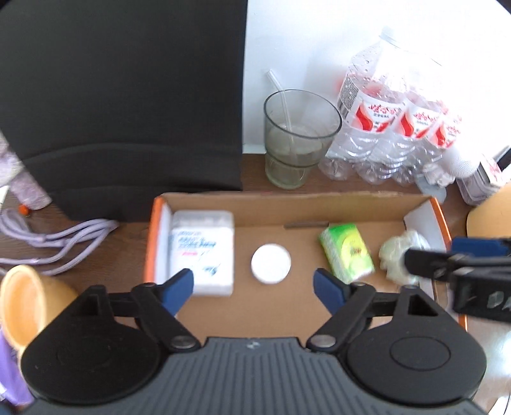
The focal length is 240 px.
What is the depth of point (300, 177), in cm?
29.1
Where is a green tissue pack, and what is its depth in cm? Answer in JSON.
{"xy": [343, 244], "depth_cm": 25.3}
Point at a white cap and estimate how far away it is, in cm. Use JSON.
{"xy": [270, 264], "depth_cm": 25.1}
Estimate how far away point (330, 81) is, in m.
0.240
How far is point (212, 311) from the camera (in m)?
0.238
